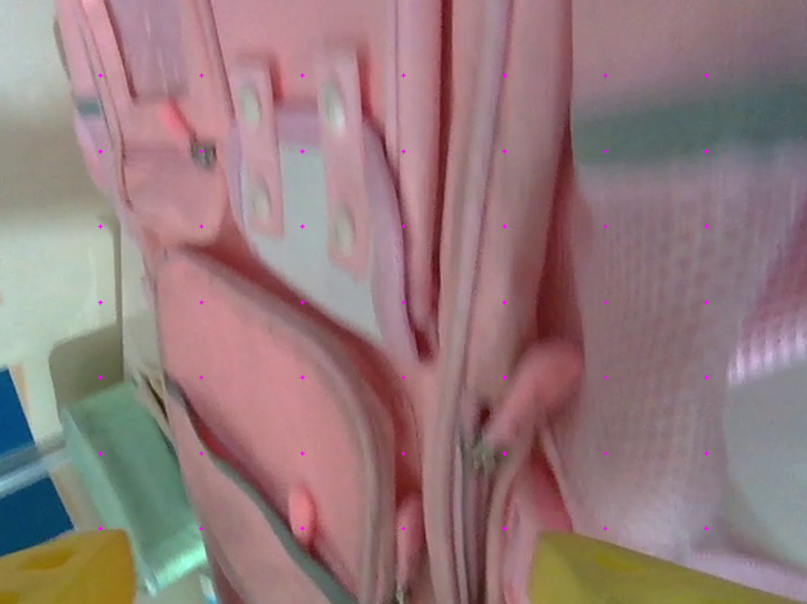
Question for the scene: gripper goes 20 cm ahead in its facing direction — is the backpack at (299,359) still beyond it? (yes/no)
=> No.
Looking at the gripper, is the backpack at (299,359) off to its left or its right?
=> Left.
